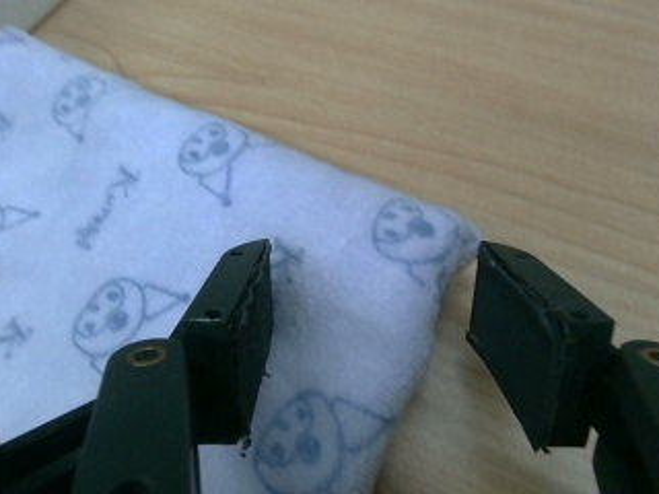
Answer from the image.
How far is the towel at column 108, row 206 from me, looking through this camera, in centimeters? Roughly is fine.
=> 12 centimetres
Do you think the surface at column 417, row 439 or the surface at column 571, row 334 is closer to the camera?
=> The surface at column 571, row 334
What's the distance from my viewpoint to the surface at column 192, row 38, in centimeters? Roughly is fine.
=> 20 centimetres
